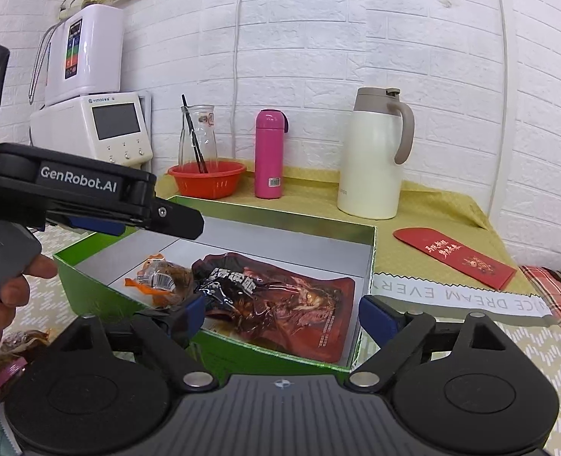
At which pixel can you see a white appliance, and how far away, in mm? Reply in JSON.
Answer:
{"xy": [103, 127], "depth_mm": 599}

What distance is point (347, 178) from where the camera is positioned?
54.8 centimetres

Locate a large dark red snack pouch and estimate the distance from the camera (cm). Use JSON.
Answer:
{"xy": [282, 304], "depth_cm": 22.2}

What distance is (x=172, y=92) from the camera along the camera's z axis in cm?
70.4

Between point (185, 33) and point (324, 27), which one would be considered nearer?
point (324, 27)

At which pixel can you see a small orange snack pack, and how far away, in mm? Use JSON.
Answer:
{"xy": [160, 279], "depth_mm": 240}

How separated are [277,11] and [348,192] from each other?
47.5 centimetres

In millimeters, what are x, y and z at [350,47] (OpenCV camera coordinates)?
(157, -406, 530)

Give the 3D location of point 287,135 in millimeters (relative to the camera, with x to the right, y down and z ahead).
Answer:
(17, -221, 653)

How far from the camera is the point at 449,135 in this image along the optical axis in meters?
0.528

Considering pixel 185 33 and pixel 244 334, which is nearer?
pixel 244 334

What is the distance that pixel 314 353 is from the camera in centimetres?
17.8

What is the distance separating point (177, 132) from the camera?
74.4 cm

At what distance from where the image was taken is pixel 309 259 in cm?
34.0

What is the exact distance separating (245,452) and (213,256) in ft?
0.760

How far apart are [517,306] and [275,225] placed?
0.332m

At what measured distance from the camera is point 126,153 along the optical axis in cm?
67.2

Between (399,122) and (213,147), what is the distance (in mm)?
397

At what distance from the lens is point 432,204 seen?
568 millimetres

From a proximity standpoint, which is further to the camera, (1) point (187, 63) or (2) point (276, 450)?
(1) point (187, 63)
